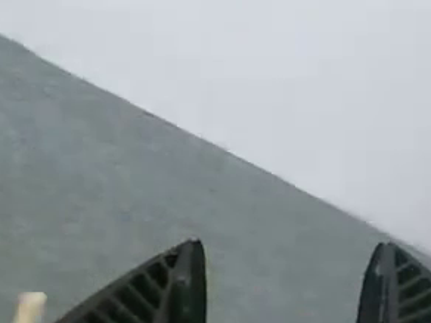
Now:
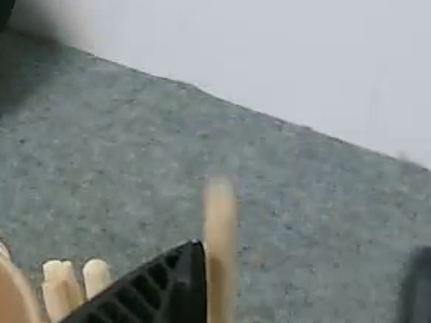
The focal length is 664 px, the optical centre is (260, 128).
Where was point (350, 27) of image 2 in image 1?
[179, 15]
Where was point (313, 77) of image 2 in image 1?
[141, 54]
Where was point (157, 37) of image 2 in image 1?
out of view
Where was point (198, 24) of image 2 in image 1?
out of view
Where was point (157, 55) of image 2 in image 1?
out of view
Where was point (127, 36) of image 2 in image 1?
out of view
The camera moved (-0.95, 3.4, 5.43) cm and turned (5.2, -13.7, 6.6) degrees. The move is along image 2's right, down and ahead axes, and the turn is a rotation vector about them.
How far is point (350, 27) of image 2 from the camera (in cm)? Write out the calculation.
In image 1: (179, 15)
Lens distortion: small
With the camera's turn undone = (179, 15) rotated by (-5.2, 13.7, -6.6) degrees = (329, 77)
Shift in y = 77 − 27 = 50 px
Pixels from centre = 77 − 128 = -51 px
Depth = (focal length × move down − pixels from centre × move ahead) / shift = (664 × 3.4 − (-51) × 5.43) / 50 = (2257.6 − (-276.93)) / 50 = 2534.53 / 50 = 50.7 cm
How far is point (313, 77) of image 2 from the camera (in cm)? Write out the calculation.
In image 1: (141, 54)
Lens distortion: small
With the camera's turn undone = (141, 54) rotated by (-5.2, 13.7, -6.6) degrees = (297, 120)
Shift in y = 120 − 77 = 43 px
Pixels from centre = 120 − 128 = -8 px
Depth = (focal length × move down − pixels from centre × move ahead) / shift = (664 × 3.4 − (-8) × 5.43) / 43 = (2257.6 − (-43.44)) / 43 = 2301.04 / 43 = 53.5 cm
